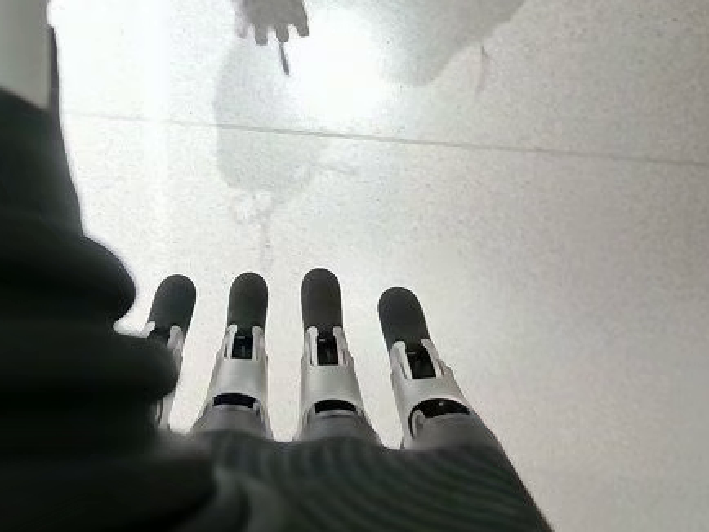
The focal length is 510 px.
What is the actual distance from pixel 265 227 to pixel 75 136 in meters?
0.26

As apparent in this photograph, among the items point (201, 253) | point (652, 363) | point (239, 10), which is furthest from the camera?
point (652, 363)

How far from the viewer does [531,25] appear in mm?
580

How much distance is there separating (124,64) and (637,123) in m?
0.60

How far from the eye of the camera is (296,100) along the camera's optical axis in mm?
576

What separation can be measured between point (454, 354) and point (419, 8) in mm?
471

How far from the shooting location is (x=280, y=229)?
65.6 centimetres

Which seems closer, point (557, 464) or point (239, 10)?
point (239, 10)

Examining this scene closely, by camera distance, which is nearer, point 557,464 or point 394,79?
point 394,79

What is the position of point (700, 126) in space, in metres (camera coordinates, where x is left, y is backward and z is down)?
(-0.393, -0.673, -0.169)

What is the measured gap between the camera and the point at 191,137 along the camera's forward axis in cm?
58.1

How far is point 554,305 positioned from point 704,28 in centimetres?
36.6

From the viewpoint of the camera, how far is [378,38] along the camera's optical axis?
556mm

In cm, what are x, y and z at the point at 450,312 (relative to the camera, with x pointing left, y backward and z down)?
(-12.4, -75.3, 5.9)

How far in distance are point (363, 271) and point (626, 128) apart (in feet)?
1.15

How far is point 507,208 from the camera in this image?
2.256ft

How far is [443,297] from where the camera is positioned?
74.1 cm

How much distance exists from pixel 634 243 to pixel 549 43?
11.50 inches

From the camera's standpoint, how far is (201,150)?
1.937 ft

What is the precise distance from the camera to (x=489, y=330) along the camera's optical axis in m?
0.78

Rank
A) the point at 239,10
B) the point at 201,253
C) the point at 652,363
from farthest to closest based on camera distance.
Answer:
1. the point at 652,363
2. the point at 201,253
3. the point at 239,10

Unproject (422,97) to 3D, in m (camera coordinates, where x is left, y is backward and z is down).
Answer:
(-0.078, -0.598, -0.197)

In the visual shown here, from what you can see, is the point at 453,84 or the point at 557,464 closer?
the point at 453,84
